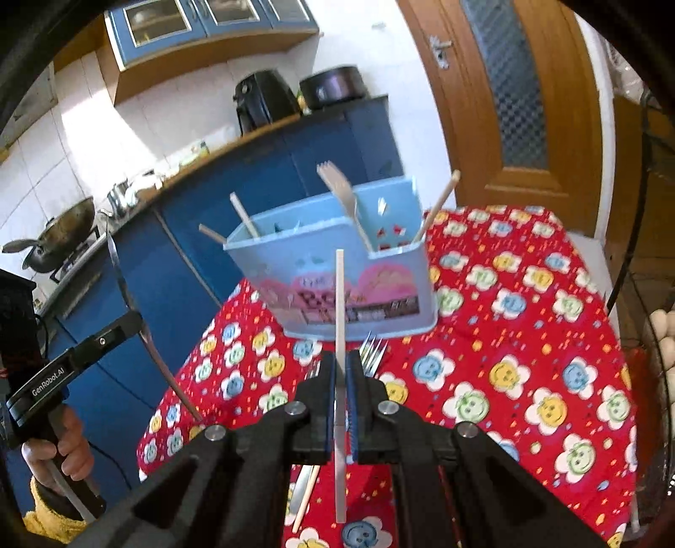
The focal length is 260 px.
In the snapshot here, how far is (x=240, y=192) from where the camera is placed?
0.684 m

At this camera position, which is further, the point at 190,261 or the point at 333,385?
the point at 190,261

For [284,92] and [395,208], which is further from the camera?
[284,92]

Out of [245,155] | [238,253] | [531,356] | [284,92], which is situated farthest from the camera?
[284,92]

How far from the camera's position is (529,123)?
2.489 ft

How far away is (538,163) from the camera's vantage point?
86.6 cm

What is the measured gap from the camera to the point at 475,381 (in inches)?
7.76

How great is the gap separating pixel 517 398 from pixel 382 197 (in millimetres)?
219

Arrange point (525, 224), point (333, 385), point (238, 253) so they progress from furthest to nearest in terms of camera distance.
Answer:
point (525, 224)
point (238, 253)
point (333, 385)

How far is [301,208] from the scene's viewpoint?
0.853 feet

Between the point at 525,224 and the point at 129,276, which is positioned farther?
the point at 129,276

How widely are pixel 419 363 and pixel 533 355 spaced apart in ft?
0.374

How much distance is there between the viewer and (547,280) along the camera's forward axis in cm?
23.2

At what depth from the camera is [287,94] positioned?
86.4 cm

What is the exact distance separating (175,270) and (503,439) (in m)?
0.728

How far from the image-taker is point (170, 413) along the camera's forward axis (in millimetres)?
287

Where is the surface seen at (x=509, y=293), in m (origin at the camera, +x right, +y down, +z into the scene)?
(0.194, 0.000, 0.247)

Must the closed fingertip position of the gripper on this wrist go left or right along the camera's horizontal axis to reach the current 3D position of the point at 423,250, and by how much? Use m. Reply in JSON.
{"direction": "right", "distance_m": 0.068}

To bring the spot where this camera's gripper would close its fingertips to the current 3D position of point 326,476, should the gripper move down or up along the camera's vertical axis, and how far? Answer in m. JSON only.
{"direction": "down", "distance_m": 0.119}

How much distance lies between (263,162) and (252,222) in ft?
1.832

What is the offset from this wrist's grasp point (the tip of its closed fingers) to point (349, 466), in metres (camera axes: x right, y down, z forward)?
(0.009, 0.108, 0.052)

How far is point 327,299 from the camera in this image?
0.249 meters

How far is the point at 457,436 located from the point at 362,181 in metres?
1.194

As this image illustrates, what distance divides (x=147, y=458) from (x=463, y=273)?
19.70 inches

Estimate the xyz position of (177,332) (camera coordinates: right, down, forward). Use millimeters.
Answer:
(-445, 109, 612)

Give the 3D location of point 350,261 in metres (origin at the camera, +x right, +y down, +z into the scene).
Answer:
(0.010, -0.026, 0.212)

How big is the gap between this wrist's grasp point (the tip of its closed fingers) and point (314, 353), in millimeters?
168
